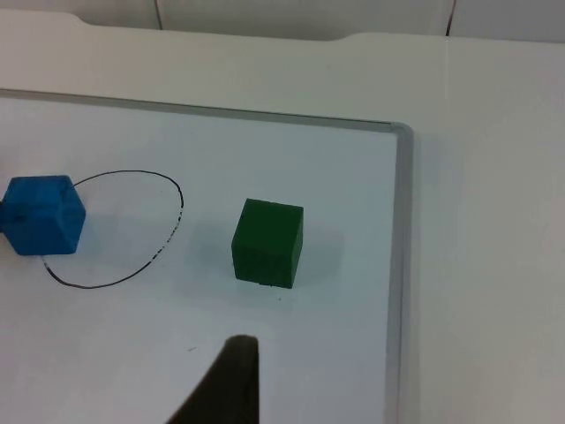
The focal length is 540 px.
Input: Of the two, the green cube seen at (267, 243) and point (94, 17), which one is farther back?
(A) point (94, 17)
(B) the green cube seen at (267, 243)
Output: (A)
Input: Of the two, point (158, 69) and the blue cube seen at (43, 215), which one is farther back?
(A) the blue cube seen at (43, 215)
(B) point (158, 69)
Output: (B)
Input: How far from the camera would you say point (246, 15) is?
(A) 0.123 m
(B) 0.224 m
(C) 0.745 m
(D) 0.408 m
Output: (C)
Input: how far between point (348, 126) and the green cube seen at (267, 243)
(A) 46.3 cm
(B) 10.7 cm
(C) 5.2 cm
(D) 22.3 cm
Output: (D)
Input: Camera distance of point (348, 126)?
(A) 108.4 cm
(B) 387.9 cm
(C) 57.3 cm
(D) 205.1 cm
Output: (C)
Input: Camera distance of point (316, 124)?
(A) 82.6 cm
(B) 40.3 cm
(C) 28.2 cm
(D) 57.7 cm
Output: (D)
